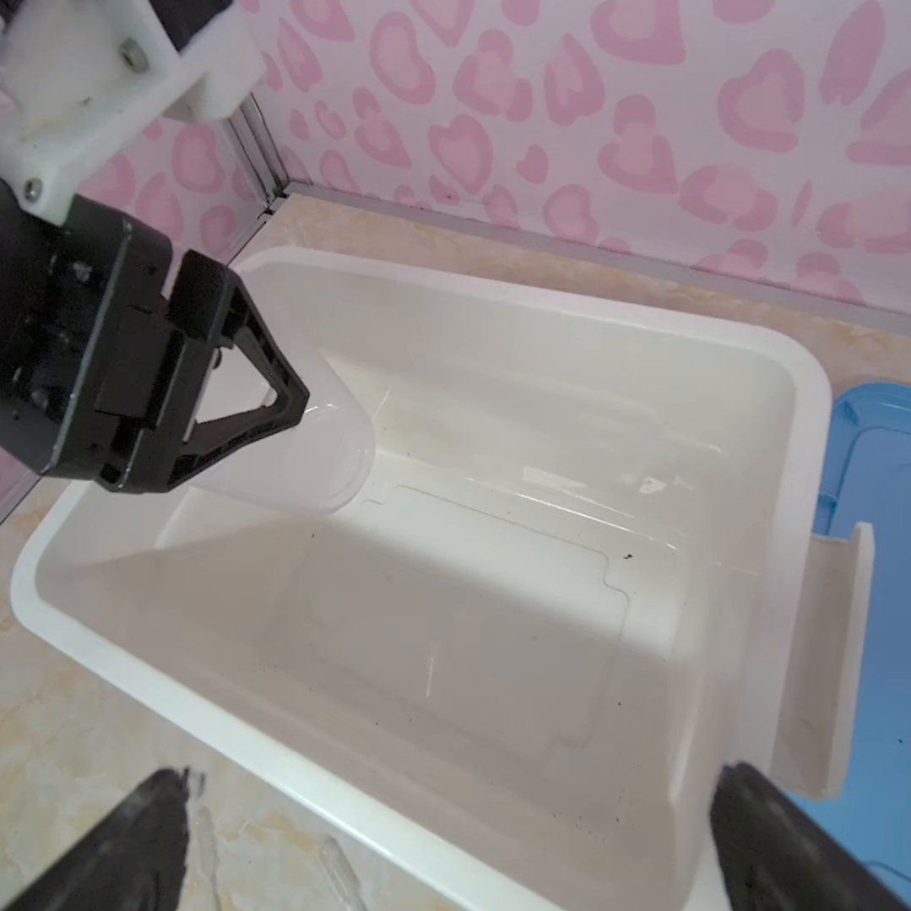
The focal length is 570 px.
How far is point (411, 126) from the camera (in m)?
0.572
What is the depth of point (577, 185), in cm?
52.4
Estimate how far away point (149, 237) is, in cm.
14.3
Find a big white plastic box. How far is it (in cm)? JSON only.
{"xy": [494, 660], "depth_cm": 37.3}
